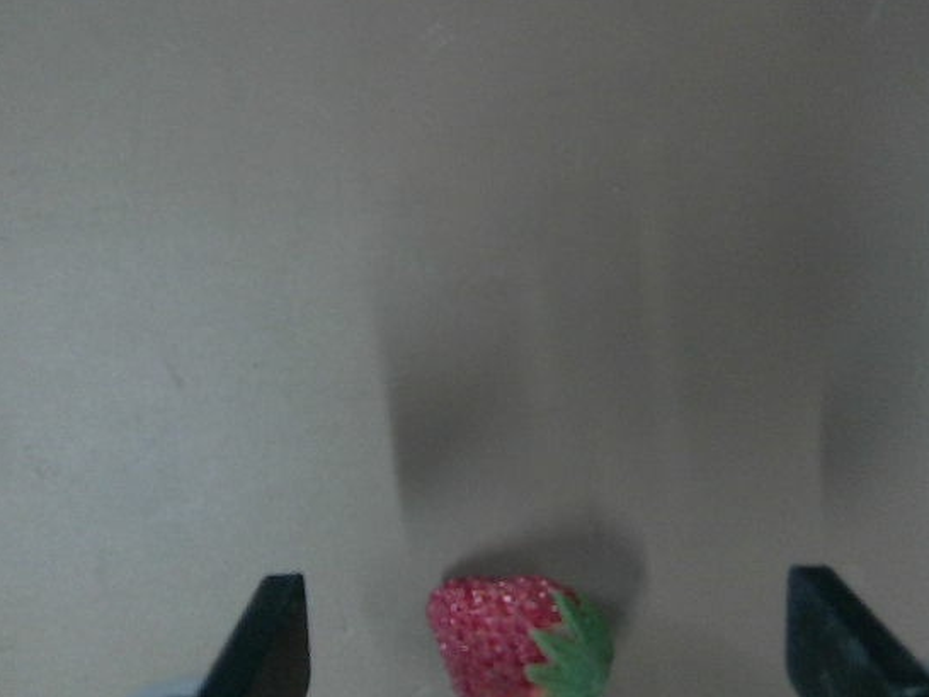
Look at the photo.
**Question:** In the left-right direction, how far is the strawberry from the fingers in centimetres?
**Answer:** left 0.3

**Question:** I'm the arm. In my wrist camera, how far is the strawberry above or below where I'm pointing in centimetres?
**Answer:** down 1.0

**Question:** Camera distance of the strawberry in centimetres? Leave out the unit.
**Answer:** 15.7

